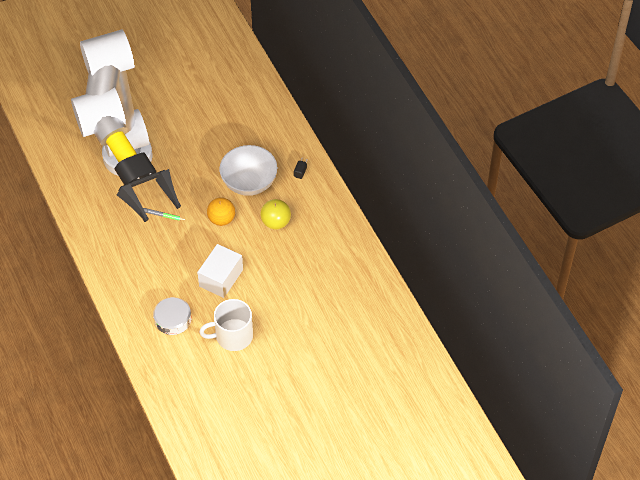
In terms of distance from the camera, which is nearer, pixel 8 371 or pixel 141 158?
pixel 141 158

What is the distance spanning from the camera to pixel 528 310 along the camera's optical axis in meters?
3.307

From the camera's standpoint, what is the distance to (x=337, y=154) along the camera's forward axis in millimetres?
4240

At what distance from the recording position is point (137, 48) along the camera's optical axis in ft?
12.910

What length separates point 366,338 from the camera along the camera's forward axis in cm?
344.7

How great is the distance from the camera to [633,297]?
455.4cm

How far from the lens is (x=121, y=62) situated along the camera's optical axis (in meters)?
3.436

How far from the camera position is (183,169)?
3.716 metres

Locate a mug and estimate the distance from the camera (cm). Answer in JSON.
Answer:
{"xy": [231, 325], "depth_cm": 346.2}

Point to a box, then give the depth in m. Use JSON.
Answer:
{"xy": [220, 270], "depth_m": 3.475}

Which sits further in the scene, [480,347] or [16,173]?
[16,173]

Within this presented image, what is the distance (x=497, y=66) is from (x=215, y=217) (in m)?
1.785

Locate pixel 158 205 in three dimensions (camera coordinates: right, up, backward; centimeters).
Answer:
(-39.0, 8.3, -365.6)

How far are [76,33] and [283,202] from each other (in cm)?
80.6

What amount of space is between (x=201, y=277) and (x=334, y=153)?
0.904 m

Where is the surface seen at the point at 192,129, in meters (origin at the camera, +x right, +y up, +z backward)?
(-0.319, 0.276, -3.785)

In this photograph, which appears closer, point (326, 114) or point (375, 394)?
point (375, 394)

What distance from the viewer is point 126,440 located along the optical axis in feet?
14.086

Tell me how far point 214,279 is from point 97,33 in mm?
876
